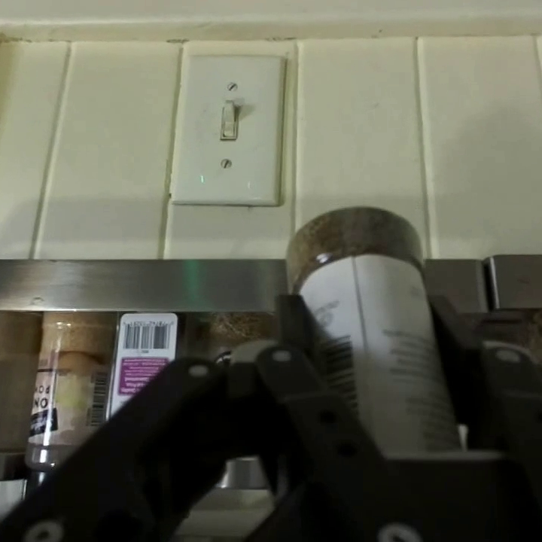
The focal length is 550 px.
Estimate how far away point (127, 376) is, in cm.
26.9
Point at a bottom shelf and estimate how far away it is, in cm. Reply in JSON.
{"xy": [59, 286], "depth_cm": 25.1}
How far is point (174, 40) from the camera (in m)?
0.40
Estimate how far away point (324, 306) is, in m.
0.15
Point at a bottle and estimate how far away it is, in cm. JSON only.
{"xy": [397, 376], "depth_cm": 13.4}
